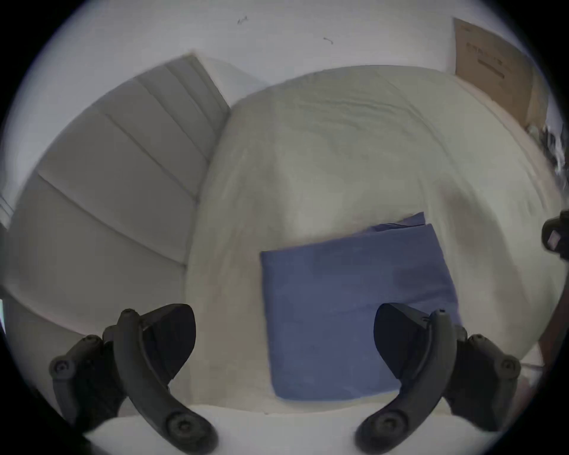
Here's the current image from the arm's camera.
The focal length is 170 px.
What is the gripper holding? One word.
Nothing

Tell me how far into the scene the spot at (354, 310) sits, measured from the camera. A rough figure will do.
Approximately 17 centimetres

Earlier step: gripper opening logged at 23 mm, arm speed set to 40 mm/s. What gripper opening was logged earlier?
The gripper opening was logged at 23 mm.

Checking: how far is the spot at (354, 310) from the surface at (379, 254)? A rough figure will do.
Approximately 7 centimetres

Would you say the surface at (156, 163) lies more than 20 centimetres from where the camera is? Answer yes or no.
Yes

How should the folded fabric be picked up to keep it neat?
Grip all layers and lift gently.

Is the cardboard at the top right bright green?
No, it's brown.

